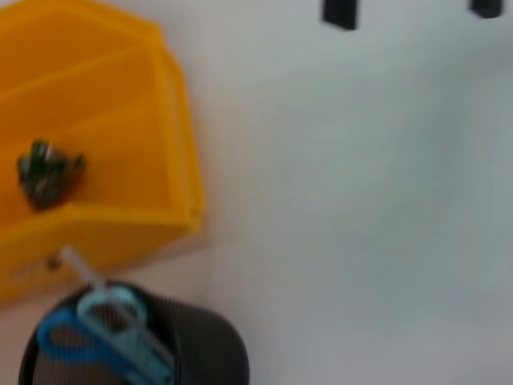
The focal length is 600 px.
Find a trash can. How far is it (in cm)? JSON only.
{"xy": [142, 168], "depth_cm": 43.0}
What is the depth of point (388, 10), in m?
0.433
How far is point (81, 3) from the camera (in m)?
0.359
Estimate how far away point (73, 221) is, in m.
0.294
